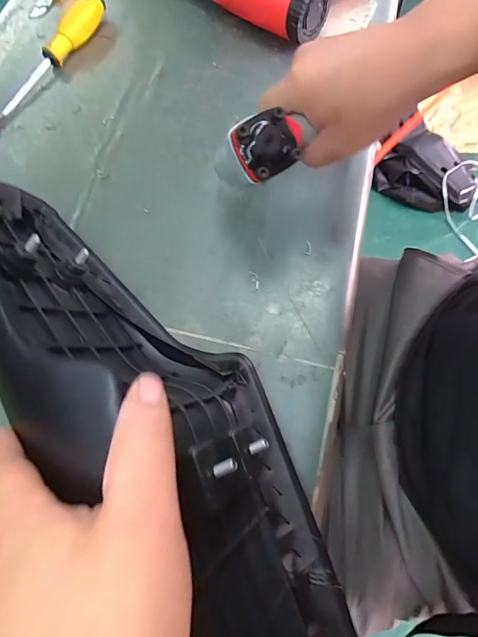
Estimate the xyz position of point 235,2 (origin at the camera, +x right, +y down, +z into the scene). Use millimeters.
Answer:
(-5, -406, 451)

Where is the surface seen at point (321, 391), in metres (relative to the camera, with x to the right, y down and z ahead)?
(0.075, 0.065, 0.345)

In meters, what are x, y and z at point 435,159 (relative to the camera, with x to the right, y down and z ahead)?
(0.641, -0.518, 1.158)

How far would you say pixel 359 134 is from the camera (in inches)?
10.73

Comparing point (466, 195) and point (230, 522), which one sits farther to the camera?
point (466, 195)

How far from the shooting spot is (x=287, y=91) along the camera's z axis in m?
0.267

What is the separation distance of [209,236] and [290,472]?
0.233 m

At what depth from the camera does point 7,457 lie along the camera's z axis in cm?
19.3

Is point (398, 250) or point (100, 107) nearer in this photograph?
point (100, 107)

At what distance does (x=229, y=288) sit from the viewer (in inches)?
14.73

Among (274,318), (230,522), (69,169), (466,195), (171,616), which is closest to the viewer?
(171,616)

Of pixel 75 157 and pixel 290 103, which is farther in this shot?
pixel 75 157

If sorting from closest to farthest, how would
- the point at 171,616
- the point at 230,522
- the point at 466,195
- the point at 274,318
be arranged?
the point at 171,616 < the point at 230,522 < the point at 274,318 < the point at 466,195

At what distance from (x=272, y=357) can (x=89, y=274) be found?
191 mm

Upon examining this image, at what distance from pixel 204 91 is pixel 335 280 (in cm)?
29.7

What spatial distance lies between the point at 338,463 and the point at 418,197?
105.9cm

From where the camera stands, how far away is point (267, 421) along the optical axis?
0.315 metres

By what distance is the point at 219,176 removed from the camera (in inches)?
16.09

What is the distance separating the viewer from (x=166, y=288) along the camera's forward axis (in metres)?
0.378

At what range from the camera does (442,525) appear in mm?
360

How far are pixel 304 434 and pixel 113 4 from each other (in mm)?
610

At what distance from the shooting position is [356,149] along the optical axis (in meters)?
0.288

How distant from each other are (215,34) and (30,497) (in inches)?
21.67
